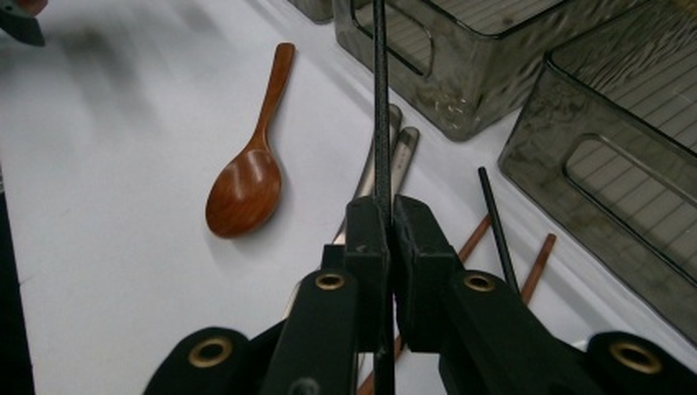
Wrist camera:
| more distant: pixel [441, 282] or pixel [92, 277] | Pixel [92, 277]. |
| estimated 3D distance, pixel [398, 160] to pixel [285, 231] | 0.082 m. |
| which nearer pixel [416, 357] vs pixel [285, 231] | Pixel [416, 357]. |
